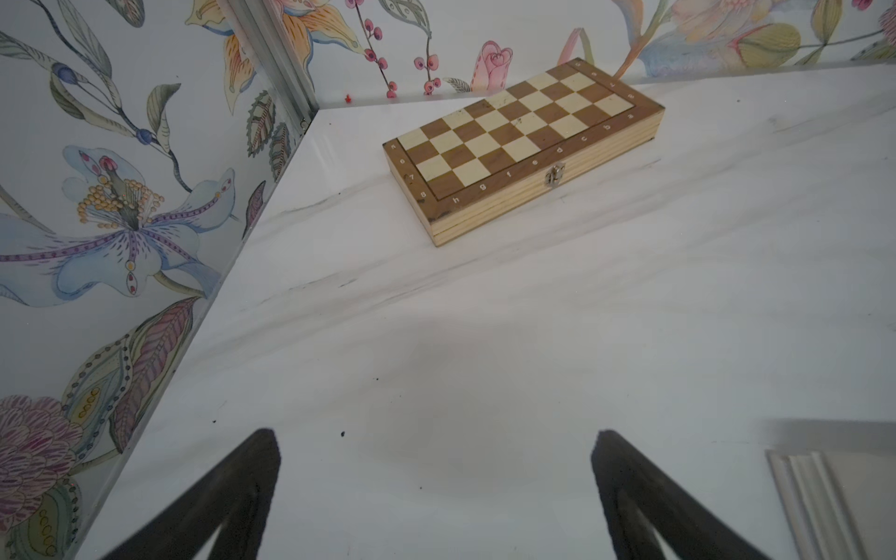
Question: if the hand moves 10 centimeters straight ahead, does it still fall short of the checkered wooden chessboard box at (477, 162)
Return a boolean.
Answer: true

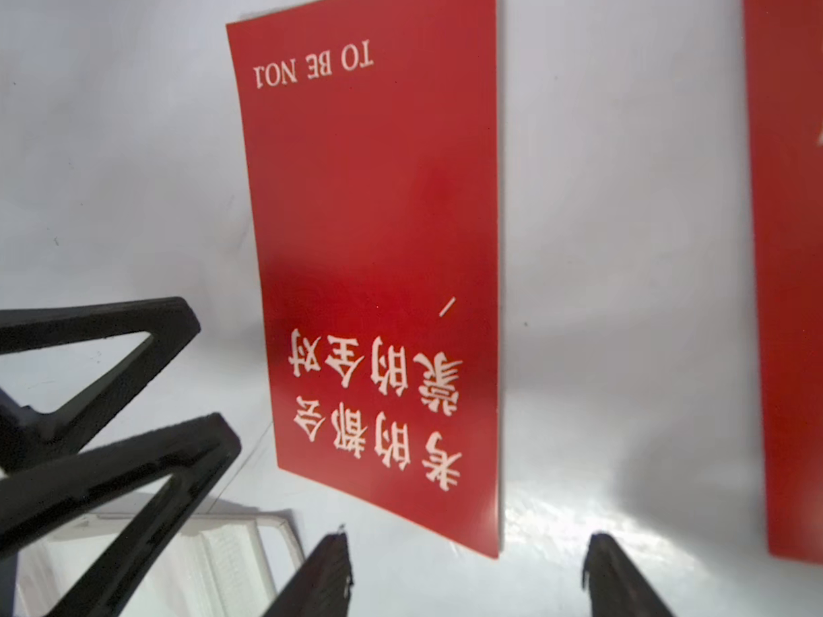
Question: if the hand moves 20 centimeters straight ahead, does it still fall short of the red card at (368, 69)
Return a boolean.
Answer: false

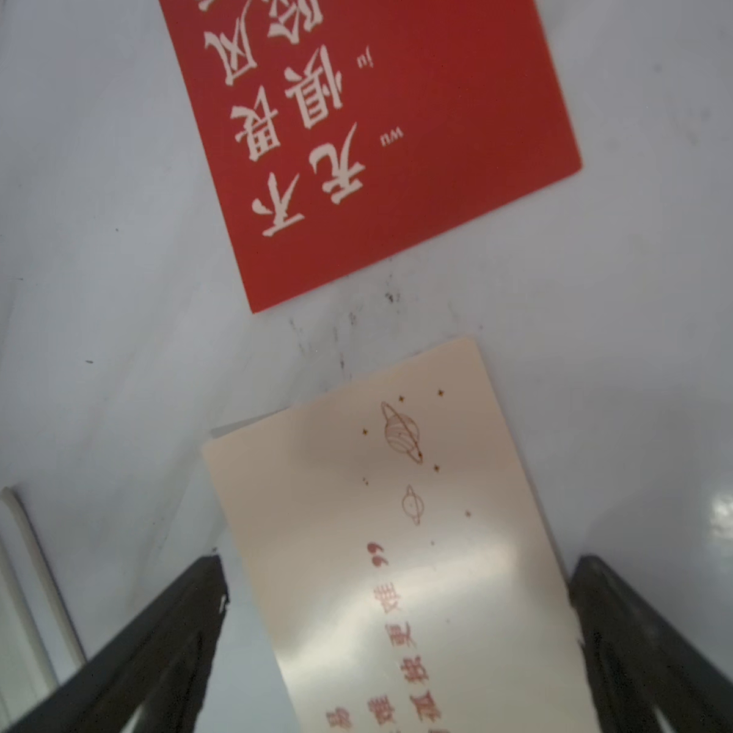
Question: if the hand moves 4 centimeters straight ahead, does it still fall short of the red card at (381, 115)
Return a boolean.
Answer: true

